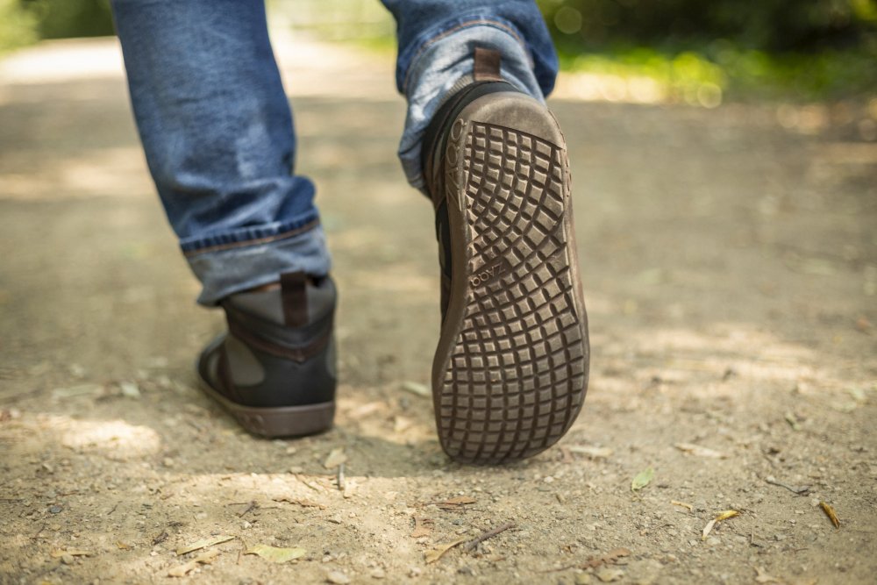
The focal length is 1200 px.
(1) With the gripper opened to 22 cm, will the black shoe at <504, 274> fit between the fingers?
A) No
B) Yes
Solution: B) Yes
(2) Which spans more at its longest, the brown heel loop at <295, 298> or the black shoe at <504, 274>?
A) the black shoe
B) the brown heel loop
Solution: A) the black shoe
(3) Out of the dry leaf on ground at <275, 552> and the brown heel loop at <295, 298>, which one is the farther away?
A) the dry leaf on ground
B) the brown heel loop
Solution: B) the brown heel loop
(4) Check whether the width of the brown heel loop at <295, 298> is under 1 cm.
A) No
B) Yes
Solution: A) No
